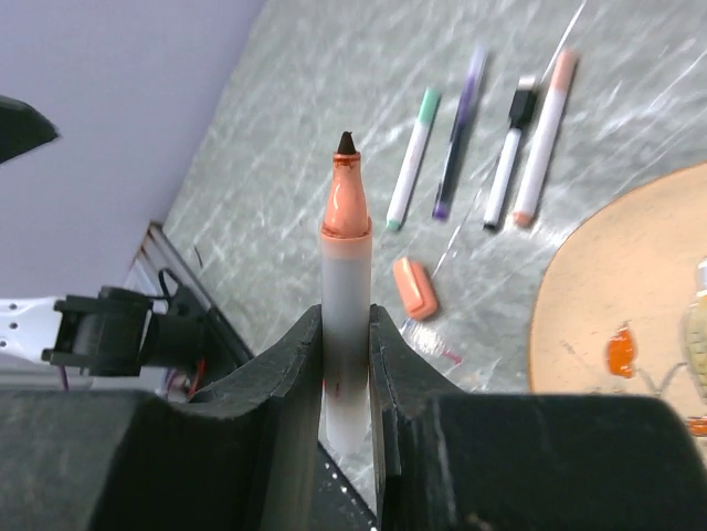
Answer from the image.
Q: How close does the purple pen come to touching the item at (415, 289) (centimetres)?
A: Roughly 3.6 cm
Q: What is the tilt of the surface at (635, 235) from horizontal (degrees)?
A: Roughly 27°
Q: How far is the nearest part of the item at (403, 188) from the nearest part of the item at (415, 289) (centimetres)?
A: Roughly 3.8 cm
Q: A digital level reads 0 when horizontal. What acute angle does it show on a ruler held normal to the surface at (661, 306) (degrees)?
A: Roughly 87°
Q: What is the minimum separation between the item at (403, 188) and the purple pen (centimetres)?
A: Roughly 3.0 cm
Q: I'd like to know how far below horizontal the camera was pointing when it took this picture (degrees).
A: Roughly 45°
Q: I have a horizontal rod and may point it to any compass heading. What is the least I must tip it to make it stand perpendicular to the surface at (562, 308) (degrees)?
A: Roughly 59°
